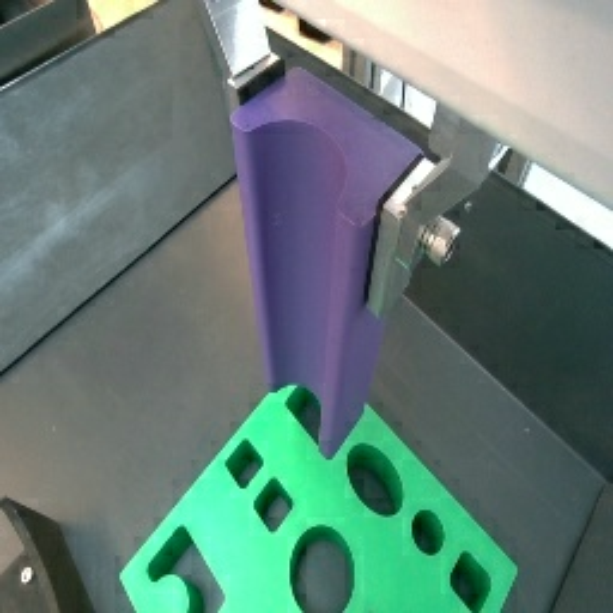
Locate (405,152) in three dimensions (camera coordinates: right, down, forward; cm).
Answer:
(3.4, -3.7, 11.9)

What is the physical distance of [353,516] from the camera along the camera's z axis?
31.3cm

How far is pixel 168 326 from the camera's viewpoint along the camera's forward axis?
1.529ft

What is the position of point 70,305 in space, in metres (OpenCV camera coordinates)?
(-0.295, -0.001, 0.478)

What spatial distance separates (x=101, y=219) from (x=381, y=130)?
0.471 metres

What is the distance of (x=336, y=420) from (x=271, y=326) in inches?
1.89

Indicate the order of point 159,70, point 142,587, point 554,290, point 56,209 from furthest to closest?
point 159,70
point 56,209
point 554,290
point 142,587

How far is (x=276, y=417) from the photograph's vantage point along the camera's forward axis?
13.92 inches

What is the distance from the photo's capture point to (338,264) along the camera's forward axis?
4.77 inches

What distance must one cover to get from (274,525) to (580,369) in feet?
0.997

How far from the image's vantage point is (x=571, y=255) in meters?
0.309

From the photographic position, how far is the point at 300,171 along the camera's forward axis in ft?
0.455

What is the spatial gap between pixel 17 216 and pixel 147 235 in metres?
0.147

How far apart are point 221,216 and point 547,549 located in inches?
18.82

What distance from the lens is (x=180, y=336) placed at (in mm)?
458

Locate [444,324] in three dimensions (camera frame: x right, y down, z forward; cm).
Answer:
(17.1, 1.6, 44.0)

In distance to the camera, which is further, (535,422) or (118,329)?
(118,329)

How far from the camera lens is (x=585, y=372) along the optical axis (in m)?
0.337

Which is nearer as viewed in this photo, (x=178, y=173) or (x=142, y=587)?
(x=142, y=587)

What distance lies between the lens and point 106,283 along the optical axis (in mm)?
497

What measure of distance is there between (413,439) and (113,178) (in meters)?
0.449

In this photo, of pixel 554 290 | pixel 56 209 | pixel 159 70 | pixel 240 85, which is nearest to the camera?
pixel 240 85

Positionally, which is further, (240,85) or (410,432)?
(410,432)
